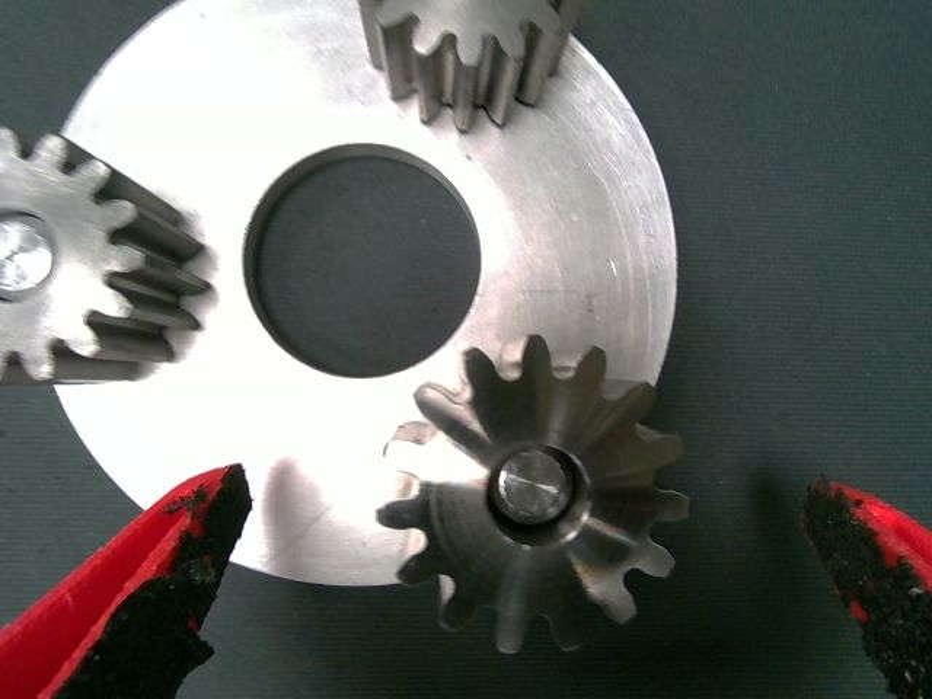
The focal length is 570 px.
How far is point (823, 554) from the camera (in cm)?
9.3
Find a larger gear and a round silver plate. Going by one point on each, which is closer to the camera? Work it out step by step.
Larger gear: at (95, 251), depth ≈ 9.0 cm
Round silver plate: at (230, 91), depth ≈ 11.7 cm
Comparison: 9.0 < 11.7
Answer: larger gear
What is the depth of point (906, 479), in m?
0.133
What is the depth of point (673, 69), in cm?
13.1
